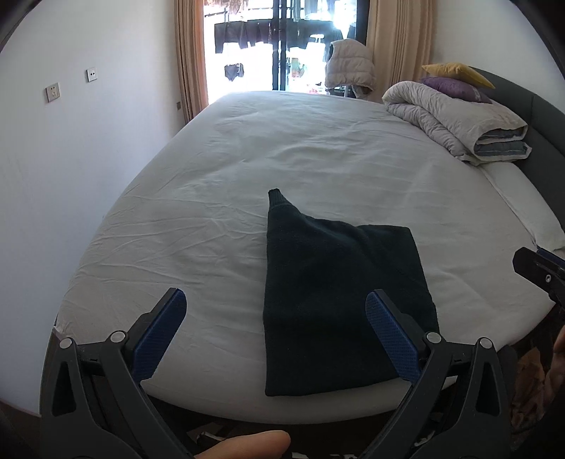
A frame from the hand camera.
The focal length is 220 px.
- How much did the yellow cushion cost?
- I can't tell its price from a photo.
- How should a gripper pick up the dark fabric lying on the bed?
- Pinch it gently at an edge or corner and lift slowly so the sheet underneath isn't caught too.
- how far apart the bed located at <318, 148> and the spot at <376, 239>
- 39.8 centimetres
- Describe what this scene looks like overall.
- A bedroom is seen from above the foot of a large bed with a pale sheet, and a dark piece of fabric lies on it. A folded quilt and cushions are near the headboard, and clothes hang beyond the window at the back. Black gripper parts with blue pads reach in from the bottom of the view.
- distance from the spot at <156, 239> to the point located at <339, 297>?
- 33.6 centimetres
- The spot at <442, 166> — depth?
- 64.9 centimetres
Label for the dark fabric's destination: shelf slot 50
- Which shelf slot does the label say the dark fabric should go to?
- Shelf slot 50
